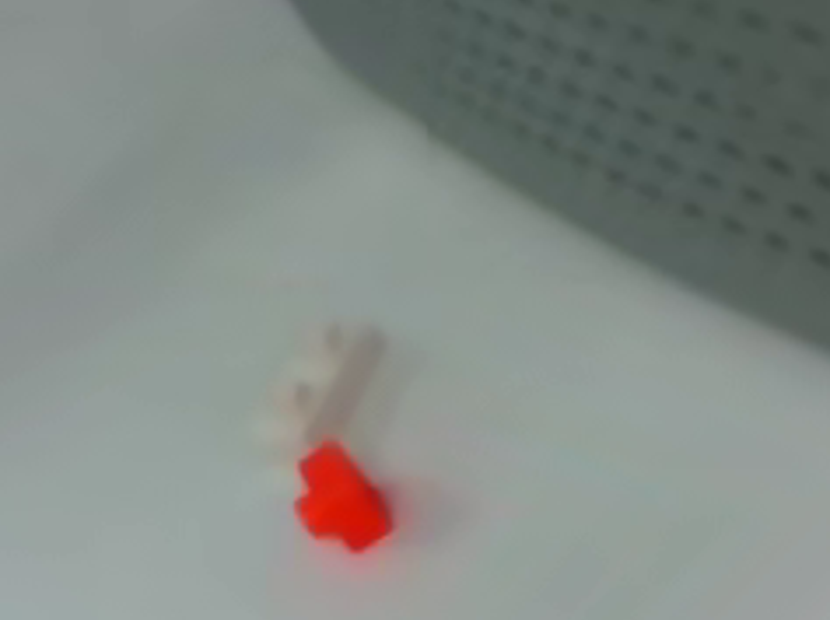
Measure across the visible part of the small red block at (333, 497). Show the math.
True size ≈ 2.1 cm
Opposite edges: (302, 461), (372, 543)
Apparent size = √((372 - 302)² + (543 - 461)²) = 108 px
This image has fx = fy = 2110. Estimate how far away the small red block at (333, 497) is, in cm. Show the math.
Depth = focal length × true size / apparent size = 2110 × 2.1 / 108 = 41.0 cm
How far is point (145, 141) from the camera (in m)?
0.559
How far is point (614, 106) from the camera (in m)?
0.359
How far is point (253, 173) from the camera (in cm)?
52.0
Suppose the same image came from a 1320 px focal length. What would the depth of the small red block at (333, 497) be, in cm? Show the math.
Depth = focal length × true size / apparent size = 1320 × 2.1 / 108 = 25.7 cm
